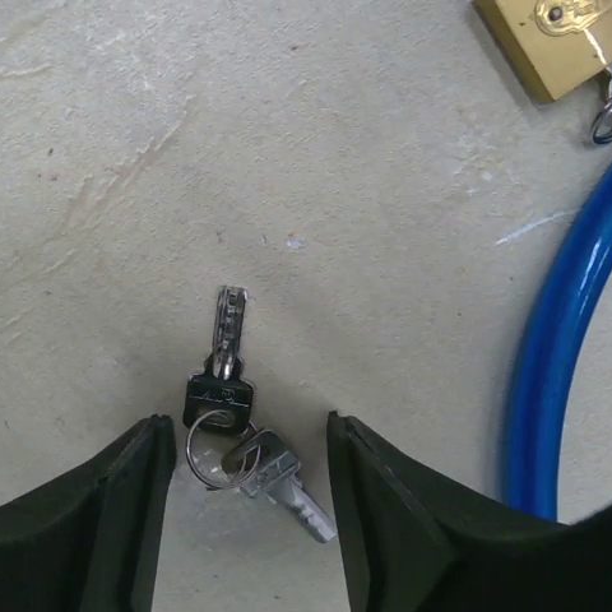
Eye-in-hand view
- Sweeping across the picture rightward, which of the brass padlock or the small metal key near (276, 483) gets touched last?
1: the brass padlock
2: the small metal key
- 1
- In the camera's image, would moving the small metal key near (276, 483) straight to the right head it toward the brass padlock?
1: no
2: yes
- 2
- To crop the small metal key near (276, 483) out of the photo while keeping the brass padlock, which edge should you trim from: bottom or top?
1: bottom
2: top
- 1
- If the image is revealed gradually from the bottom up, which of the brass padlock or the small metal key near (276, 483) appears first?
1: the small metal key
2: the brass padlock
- 1
